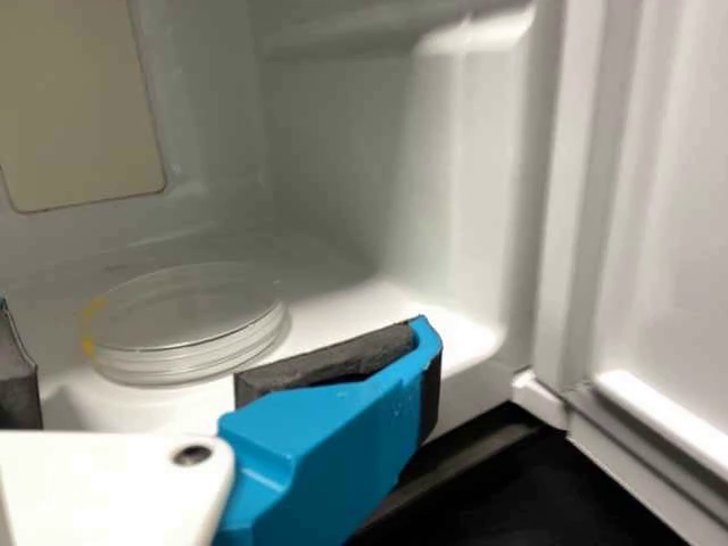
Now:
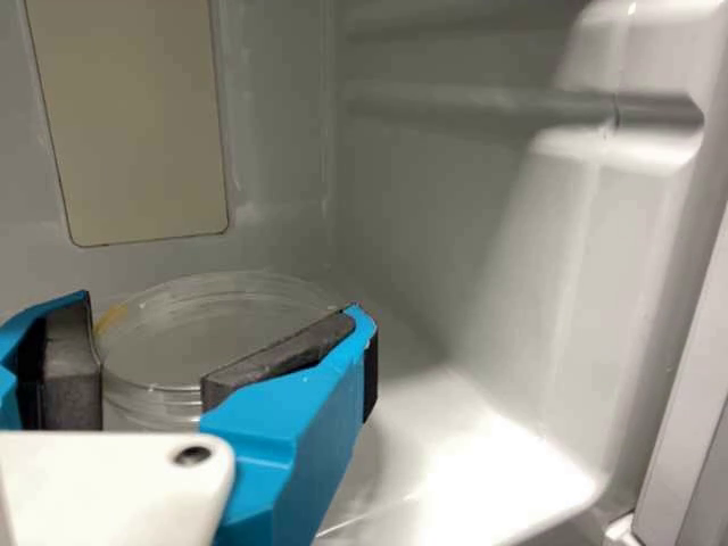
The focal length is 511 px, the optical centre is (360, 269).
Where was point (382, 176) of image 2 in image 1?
[304, 117]
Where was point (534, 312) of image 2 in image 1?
[434, 201]
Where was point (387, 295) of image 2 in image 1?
[321, 230]
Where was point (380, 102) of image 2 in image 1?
[294, 47]
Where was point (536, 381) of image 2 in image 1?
[443, 263]
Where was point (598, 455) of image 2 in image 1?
[495, 311]
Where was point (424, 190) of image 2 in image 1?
[340, 120]
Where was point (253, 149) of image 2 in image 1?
[180, 106]
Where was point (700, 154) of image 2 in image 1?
[534, 22]
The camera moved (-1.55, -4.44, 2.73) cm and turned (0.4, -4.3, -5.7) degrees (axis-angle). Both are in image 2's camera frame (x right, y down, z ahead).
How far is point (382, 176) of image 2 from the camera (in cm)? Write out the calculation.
Same point in image 1: (304, 117)
Lens distortion: small
Without the rotation = (304, 117) rotated by (-0.4, 4.3, 5.7) degrees = (358, 119)
Shift in y = 119 - 176 = -57 px
Pixels from centre = 119 - 269 = -150 px
Depth = (focal length * move down - pixels from centre * move ahead) / shift = (511 * (-4.44) - (-150) * 2.73) / (-57) = (-2268.84 - (-409.5)) / (-57) = -1859.34 / (-57) = 32.6 cm
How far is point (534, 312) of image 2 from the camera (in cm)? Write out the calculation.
Same point in image 1: (434, 201)
Lens distortion: small
Without the rotation = (434, 201) rotated by (-0.4, 4.3, 5.7) degrees = (480, 213)
Shift in y = 213 - 312 = -99 px
Pixels from centre = 213 - 269 = -56 px
Depth = (focal length * move down - pixels from centre * move ahead) / shift = (511 * (-4.44) - (-56) * 2.73) / (-99) = (-2268.84 - (-152.88)) / (-99) = -2115.96 / (-99) = 21.4 cm
